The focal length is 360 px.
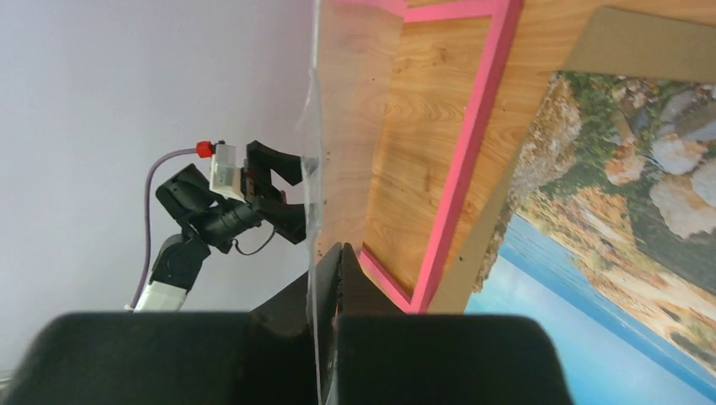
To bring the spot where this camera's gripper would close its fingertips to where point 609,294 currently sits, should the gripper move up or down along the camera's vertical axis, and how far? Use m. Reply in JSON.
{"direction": "down", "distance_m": 0.060}

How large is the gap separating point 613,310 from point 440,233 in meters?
0.213

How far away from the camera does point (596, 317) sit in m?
0.313

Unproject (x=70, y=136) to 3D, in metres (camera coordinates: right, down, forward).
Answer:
(-0.526, -0.119, 0.665)

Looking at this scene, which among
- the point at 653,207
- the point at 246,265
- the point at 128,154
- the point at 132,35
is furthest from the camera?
the point at 246,265

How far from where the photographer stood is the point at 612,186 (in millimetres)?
305

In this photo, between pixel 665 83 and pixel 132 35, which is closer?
pixel 665 83

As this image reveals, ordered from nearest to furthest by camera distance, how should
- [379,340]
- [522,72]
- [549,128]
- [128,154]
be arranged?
1. [379,340]
2. [549,128]
3. [522,72]
4. [128,154]

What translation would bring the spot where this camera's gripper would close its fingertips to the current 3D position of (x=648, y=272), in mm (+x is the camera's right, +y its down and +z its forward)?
(235, 36, 130)

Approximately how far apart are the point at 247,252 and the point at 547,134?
714mm

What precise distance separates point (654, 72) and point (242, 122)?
693 millimetres

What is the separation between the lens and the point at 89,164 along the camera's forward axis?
2.269 ft

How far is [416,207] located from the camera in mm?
561

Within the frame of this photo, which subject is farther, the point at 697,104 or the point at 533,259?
the point at 533,259

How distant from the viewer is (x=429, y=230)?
530 mm

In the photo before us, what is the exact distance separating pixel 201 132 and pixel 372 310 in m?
0.767

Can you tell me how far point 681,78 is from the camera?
0.874ft

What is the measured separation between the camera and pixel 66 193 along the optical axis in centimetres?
69.2

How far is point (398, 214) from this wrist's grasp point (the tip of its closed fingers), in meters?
0.464

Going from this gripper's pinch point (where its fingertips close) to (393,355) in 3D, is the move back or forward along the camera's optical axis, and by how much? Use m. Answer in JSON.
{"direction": "back", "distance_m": 0.117}

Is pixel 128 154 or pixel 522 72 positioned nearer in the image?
pixel 522 72

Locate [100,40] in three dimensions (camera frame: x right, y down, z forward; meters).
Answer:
(-0.450, -0.283, 0.635)

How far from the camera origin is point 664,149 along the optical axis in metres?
0.273

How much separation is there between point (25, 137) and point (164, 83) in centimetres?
25.0

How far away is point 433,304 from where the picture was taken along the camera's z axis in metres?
0.509

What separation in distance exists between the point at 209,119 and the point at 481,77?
0.555 m

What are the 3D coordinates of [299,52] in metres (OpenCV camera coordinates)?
(-0.119, -0.318, 0.779)
